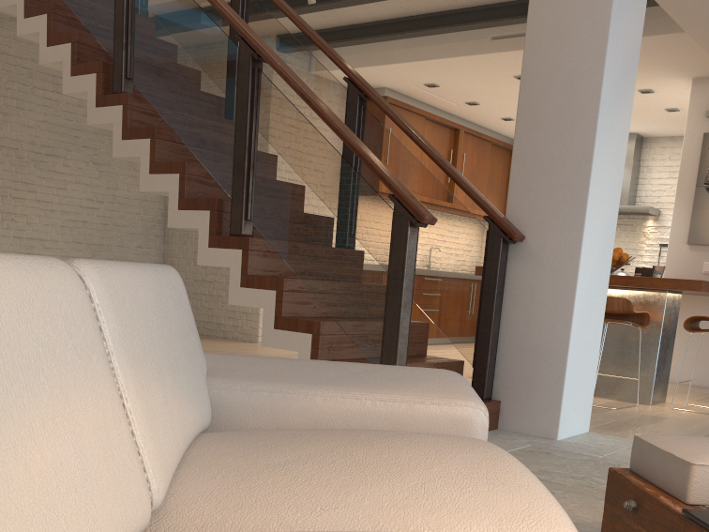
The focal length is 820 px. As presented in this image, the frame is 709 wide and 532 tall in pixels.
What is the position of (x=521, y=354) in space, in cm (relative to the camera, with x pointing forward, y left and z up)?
(439, -90, -47)

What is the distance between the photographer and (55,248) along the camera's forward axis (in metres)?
8.43

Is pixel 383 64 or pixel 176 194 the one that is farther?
pixel 383 64

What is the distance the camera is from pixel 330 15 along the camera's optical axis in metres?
7.91

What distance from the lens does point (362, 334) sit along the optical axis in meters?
3.85

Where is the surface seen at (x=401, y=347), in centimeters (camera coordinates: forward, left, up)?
(371, -21, -37)

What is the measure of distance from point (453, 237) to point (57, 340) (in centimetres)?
382

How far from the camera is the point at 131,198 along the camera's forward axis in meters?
9.18

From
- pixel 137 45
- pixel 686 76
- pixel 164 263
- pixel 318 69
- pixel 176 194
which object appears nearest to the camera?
pixel 176 194

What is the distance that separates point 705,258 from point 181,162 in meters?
5.38

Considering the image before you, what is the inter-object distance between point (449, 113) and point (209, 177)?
20.7 feet

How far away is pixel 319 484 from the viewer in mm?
1310

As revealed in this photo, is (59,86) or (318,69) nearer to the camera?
(318,69)

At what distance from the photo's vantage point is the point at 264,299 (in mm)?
4163

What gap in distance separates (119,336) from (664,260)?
413 inches

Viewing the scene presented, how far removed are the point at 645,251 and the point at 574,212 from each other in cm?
717

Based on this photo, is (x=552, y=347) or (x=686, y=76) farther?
(x=686, y=76)

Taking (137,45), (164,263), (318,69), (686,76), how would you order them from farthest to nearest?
(164,263)
(686,76)
(318,69)
(137,45)

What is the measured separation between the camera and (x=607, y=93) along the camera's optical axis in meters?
4.31

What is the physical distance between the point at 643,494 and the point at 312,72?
3873 mm

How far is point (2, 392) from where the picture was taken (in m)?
0.72

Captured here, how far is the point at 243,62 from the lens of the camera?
434 centimetres

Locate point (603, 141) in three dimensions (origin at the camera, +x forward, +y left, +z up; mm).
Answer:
(4326, -1248, 607)
